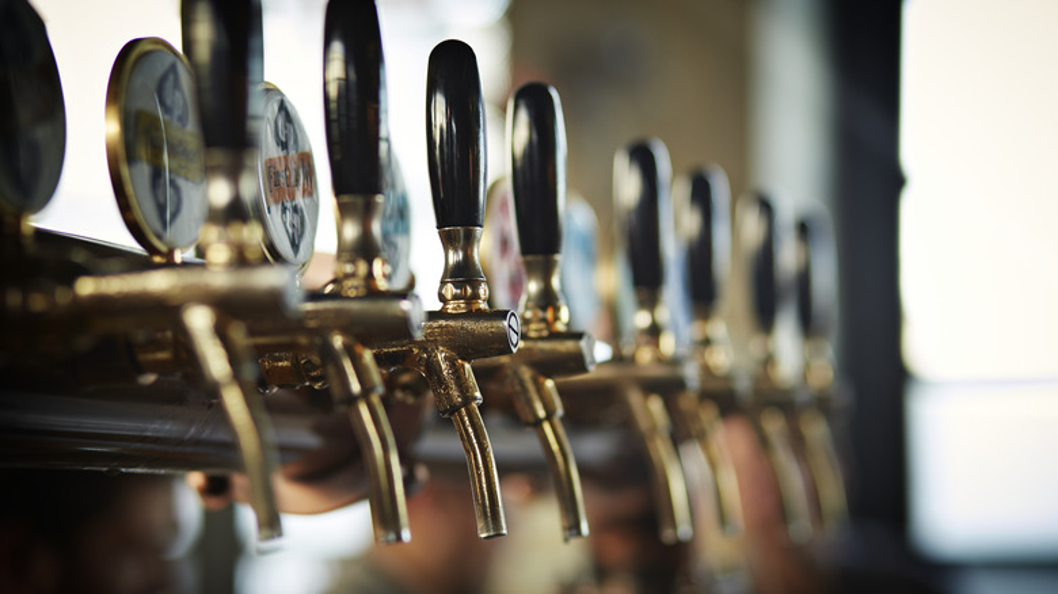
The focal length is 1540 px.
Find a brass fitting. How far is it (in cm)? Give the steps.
Pixel: (360, 246)
Opposite edges: (360, 194), (360, 296)
Size in pixels = 296 - 194 = 102 px
Physical size ≈ 4.3 cm
Distance from the camera = focal length · physical size / size in pixels = 1540 · 4.3 / 102 = 64.9 cm
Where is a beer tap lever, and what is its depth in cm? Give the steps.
Pixel: (460, 273)
Opposite edges: (448, 41), (484, 537)
Size in pixels = √((484 - 448)² + (537 - 41)²) = 497 px
Physical size ≈ 22.0 cm
Distance from the camera = focal length · physical size / size in pixels = 1540 · 22.0 / 497 = 68.2 cm
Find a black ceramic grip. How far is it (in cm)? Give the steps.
Pixel: (456, 134)
Opposite edges: (451, 40), (460, 225)
Size in pixels = √((460 - 451)² + (225 - 40)²) = 185 px
Physical size ≈ 8.2 cm
Distance from the camera = focal length · physical size / size in pixels = 1540 · 8.2 / 185 = 68.3 cm
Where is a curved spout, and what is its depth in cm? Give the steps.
Pixel: (238, 407)
Opposite edges: (200, 304), (281, 535)
Size in pixels = √((281 - 200)² + (535 - 304)²) = 245 px
Physical size ≈ 9.1 cm
Distance from the camera = focal length · physical size / size in pixels = 1540 · 9.1 / 245 = 57.2 cm
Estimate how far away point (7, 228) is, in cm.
58.3
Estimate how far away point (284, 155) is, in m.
0.721
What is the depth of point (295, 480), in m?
0.820
